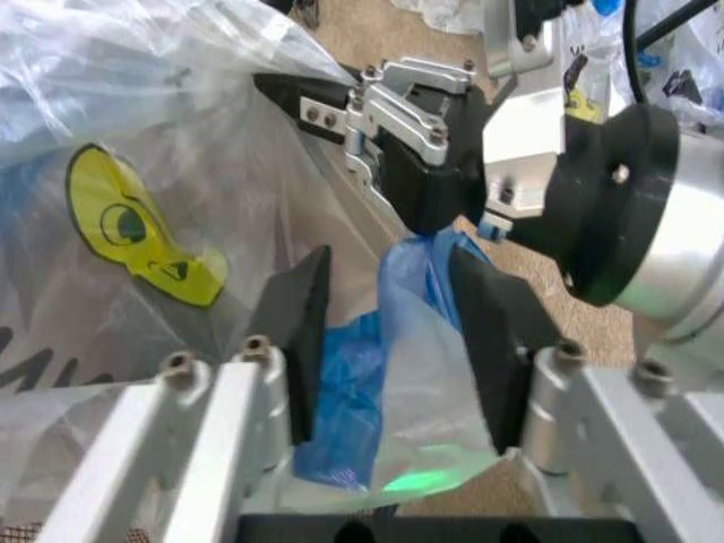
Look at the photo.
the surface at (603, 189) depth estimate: 6.2 inches
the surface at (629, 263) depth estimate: 6.0 inches
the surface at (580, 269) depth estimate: 6.7 inches
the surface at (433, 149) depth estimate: 6.1 inches
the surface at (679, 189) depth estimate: 5.7 inches
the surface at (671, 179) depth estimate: 5.7 inches
